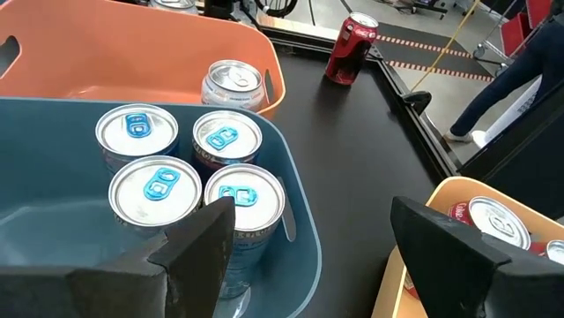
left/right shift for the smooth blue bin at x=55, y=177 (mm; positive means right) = -225
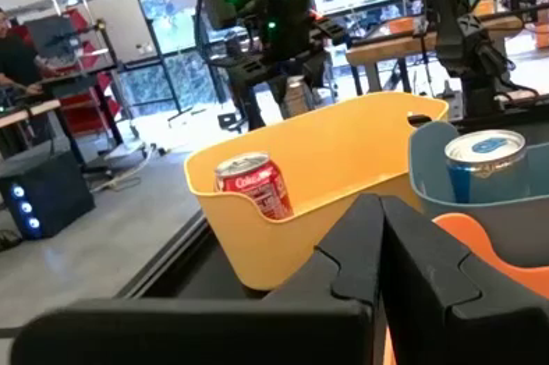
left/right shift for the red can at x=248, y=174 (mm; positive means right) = -95
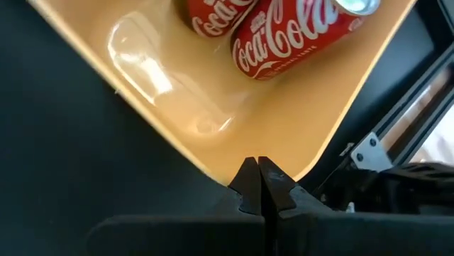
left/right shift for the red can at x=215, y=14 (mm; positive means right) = -23
